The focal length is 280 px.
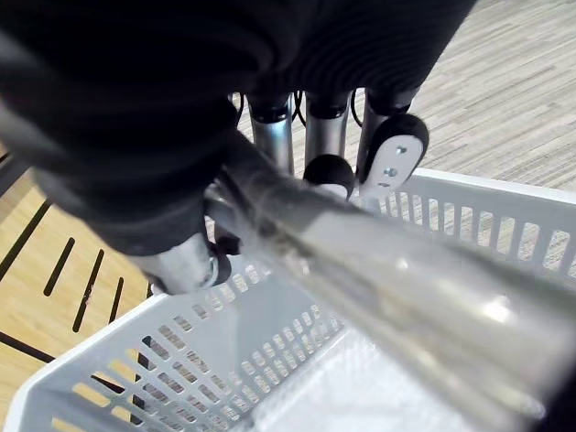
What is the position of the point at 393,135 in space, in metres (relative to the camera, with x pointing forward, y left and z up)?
(0.094, -0.035, 0.027)

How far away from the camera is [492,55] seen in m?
1.123

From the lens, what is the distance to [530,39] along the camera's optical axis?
44.75 inches

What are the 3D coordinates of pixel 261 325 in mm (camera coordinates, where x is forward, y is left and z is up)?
(253, 25, -102)

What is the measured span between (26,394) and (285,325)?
0.195 m

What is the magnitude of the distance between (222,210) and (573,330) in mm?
87

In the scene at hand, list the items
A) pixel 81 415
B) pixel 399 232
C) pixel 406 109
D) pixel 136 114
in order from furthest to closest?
pixel 81 415, pixel 406 109, pixel 399 232, pixel 136 114

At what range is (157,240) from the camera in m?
0.076

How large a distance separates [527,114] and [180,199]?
120.1 centimetres

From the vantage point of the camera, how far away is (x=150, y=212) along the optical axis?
0.067 m

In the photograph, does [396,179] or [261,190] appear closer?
[261,190]

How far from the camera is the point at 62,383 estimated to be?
17.7cm

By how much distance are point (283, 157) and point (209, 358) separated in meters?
0.204

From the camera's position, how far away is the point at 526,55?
1084mm

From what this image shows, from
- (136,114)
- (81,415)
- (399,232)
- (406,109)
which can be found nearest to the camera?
(136,114)

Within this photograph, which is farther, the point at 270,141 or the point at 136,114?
the point at 270,141

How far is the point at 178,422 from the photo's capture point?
236 millimetres

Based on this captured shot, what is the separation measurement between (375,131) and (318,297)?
0.198 feet

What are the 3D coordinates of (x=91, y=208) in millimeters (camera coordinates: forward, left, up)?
(62, 45, 2)

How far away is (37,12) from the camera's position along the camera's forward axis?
0.123ft

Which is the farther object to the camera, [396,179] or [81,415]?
[81,415]

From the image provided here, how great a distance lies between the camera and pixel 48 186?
5.9cm

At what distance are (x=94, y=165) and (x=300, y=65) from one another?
0.051 meters
